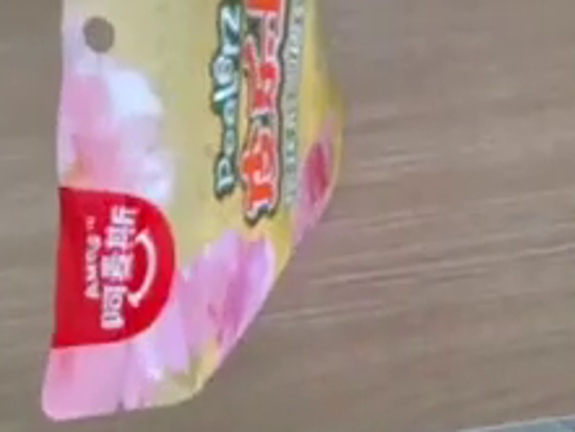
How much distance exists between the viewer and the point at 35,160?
0.388m

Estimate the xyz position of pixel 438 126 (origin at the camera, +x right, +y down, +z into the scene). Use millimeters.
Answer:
(70, -43, 402)

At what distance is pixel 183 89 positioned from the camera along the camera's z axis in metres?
0.207

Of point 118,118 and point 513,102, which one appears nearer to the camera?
point 118,118

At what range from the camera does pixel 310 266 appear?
398 mm

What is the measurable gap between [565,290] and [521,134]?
7.6 cm

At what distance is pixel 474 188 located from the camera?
403 millimetres

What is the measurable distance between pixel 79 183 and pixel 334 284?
0.225 m

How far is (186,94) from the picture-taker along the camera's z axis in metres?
0.208

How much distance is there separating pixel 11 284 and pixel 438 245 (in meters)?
0.200

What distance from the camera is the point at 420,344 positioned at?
0.402 m

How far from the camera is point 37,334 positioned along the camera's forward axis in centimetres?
39.1

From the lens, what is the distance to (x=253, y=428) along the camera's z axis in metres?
0.398

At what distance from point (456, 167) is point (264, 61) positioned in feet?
0.592

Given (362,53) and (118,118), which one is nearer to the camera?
(118,118)

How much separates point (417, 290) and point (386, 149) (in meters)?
0.067

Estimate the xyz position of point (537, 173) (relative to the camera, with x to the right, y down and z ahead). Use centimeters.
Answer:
(11.6, -2.1, 40.4)

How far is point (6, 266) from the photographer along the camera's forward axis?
389mm

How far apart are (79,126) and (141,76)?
20 millimetres

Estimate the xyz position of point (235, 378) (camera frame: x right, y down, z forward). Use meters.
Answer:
(-0.025, 0.075, 0.397)
